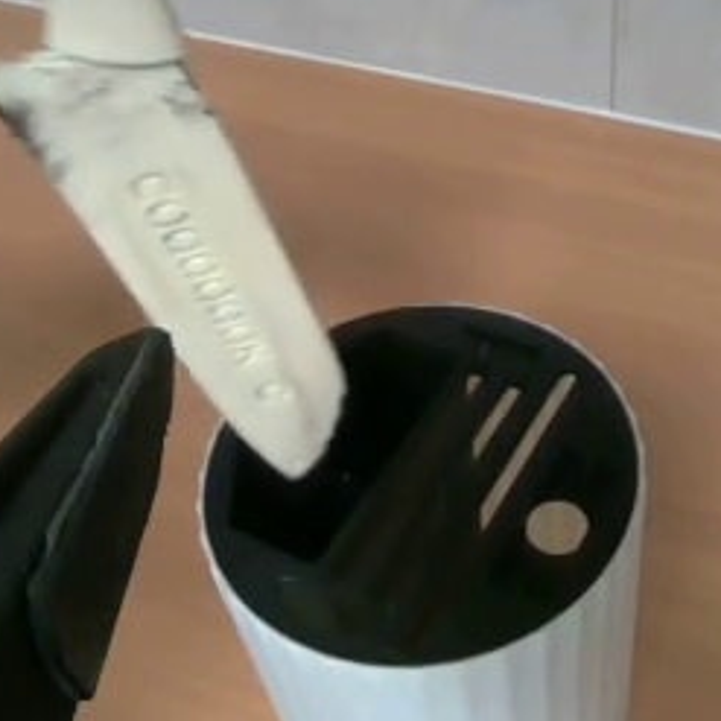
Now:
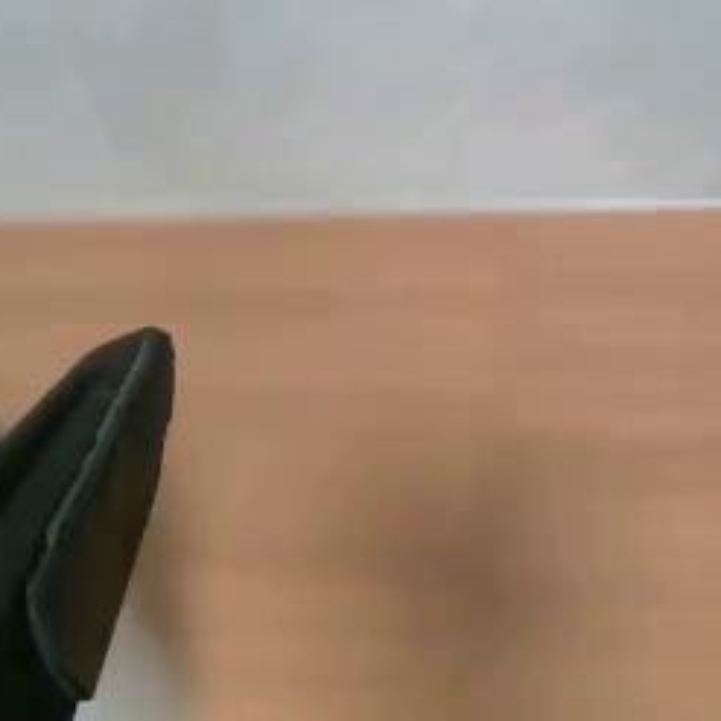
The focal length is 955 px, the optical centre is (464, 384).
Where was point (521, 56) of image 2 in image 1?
out of view
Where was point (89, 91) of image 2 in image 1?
out of view
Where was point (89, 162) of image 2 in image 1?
[607, 26]
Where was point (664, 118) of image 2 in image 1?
out of view
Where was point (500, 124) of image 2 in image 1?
out of view
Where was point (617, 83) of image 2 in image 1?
out of view
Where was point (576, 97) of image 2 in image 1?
out of view
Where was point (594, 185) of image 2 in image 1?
out of view
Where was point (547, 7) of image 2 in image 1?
out of view
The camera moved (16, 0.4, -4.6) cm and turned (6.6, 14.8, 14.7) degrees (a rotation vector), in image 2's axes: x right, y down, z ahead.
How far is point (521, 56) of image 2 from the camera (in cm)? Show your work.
In image 1: out of view, so can't triangulate
Depth by eye ≈ 64.9 cm
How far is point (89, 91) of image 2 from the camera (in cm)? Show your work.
In image 1: out of view, so can't triangulate
Depth by eye ≈ 70.0 cm
